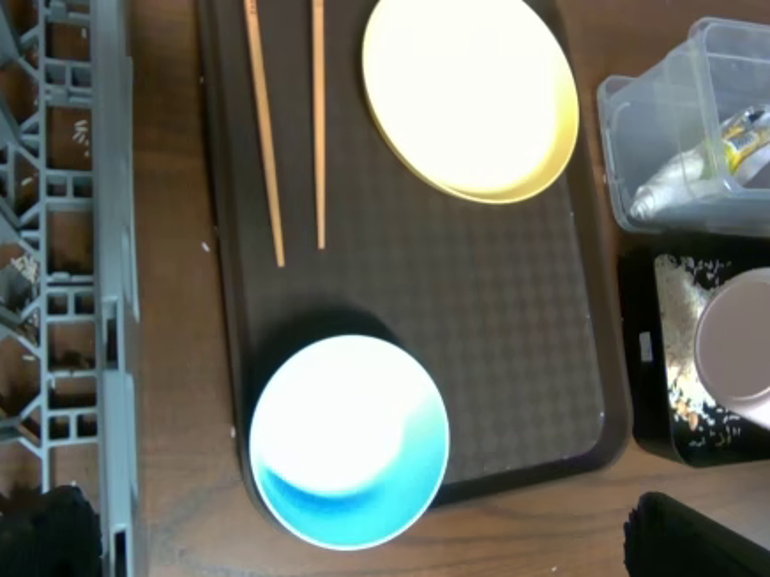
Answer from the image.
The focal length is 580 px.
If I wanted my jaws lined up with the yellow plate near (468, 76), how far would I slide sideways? Maybe 8.3 cm right.
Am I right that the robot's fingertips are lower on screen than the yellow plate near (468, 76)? Yes.
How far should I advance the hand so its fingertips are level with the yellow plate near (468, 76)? Estimated 41.1 cm.
